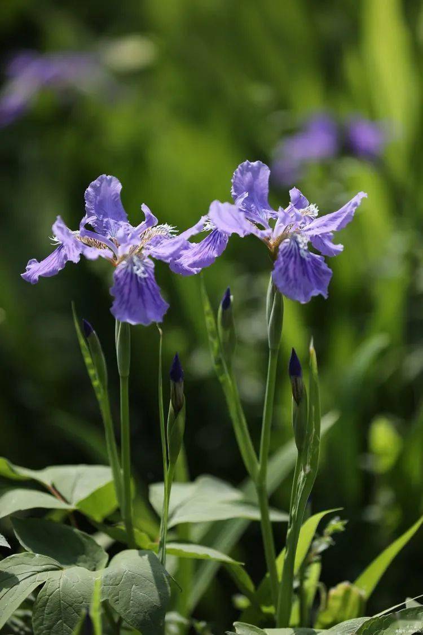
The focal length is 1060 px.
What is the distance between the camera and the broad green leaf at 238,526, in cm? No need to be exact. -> I'd estimate 87 cm.
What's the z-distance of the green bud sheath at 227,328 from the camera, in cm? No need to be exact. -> That's 70 cm.
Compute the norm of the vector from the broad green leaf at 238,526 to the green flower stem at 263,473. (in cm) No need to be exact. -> Roughly 18 cm.
